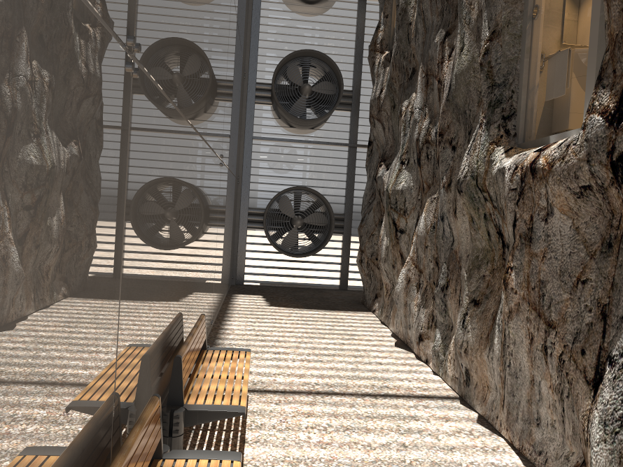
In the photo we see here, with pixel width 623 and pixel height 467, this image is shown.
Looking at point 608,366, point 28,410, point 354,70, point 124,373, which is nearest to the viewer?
point 28,410

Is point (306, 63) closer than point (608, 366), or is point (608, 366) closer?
point (608, 366)

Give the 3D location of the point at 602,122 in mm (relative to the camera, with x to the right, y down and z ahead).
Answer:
(1905, -727, 4025)

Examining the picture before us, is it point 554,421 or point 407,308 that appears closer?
point 554,421

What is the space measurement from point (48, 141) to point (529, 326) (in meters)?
4.04

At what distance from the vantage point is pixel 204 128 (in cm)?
626

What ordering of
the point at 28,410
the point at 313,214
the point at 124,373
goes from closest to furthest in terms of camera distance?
the point at 28,410 < the point at 124,373 < the point at 313,214

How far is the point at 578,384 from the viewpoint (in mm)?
4189

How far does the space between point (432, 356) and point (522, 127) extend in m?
3.12

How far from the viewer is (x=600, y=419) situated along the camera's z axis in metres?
3.69

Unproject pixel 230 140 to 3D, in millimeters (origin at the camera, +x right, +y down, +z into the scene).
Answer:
(-1406, -1616, 10837)

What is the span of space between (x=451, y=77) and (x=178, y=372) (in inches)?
196

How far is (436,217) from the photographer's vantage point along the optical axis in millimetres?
8046

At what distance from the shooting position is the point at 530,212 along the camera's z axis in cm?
488

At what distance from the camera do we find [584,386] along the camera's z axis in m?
4.10

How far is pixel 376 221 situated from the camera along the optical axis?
40.2 feet

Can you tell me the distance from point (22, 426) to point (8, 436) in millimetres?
98

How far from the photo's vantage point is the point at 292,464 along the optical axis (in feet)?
15.0

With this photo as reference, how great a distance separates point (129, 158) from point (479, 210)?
13.4ft

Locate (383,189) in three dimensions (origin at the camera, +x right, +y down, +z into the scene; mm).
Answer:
(1326, -808, 11434)

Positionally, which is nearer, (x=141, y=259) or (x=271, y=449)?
(x=141, y=259)

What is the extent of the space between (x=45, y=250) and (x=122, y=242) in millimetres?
1057

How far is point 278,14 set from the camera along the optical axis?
1514 centimetres
